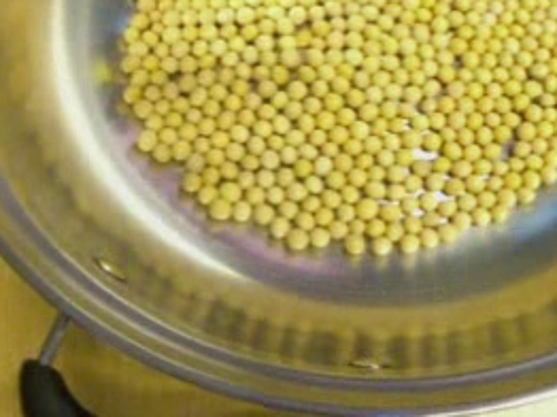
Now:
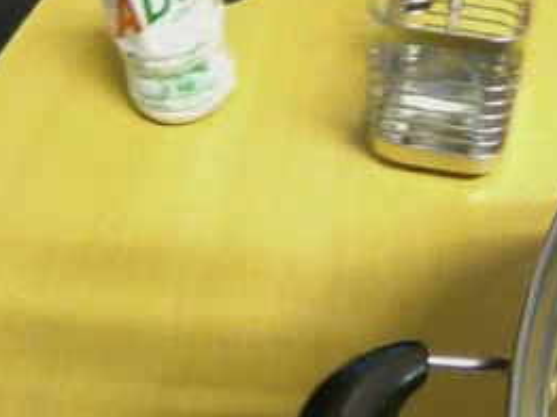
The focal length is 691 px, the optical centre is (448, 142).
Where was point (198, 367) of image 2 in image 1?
out of view
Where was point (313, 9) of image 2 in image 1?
out of view
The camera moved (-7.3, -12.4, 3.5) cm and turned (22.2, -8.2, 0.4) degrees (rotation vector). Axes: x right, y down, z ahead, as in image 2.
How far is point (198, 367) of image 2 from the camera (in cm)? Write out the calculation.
Same point in image 1: out of view, so can't triangulate
Depth by eye ≈ 26.6 cm
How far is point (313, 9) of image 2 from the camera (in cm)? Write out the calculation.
Same point in image 1: out of view, so can't triangulate
Depth by eye ≈ 46.3 cm
